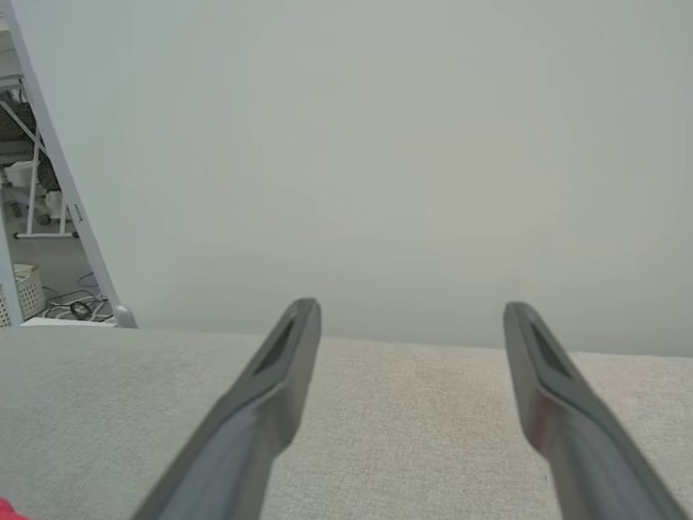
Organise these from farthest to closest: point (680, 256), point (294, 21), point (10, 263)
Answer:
1. point (10, 263)
2. point (294, 21)
3. point (680, 256)

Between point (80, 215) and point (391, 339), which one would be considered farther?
point (80, 215)

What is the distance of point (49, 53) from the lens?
76.5 centimetres

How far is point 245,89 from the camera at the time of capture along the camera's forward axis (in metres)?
0.66

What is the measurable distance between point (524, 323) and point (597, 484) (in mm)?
37

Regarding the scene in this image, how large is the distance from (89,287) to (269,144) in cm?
137.9

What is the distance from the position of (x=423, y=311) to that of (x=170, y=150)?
0.47 meters

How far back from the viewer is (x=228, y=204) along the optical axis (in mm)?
754

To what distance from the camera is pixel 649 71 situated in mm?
457

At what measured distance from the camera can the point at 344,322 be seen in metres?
0.76

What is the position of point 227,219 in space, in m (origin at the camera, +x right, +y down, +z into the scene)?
(-0.189, -0.064, 0.768)

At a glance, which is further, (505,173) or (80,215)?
(80,215)

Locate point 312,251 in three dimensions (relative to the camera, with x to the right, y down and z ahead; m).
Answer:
(-0.052, -0.012, 0.728)

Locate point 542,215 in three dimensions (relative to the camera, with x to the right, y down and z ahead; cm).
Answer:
(24.9, -5.7, 56.4)

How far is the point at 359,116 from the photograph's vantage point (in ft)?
1.99

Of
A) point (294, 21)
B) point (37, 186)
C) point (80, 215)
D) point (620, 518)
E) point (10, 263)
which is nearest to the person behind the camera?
point (620, 518)

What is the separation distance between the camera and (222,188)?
74.6cm

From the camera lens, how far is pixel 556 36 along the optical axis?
0.48m

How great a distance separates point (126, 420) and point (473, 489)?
304mm

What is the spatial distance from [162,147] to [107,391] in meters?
0.42

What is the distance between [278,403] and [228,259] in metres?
0.74

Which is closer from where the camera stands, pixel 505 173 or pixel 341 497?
pixel 341 497

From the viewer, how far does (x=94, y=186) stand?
0.86 meters
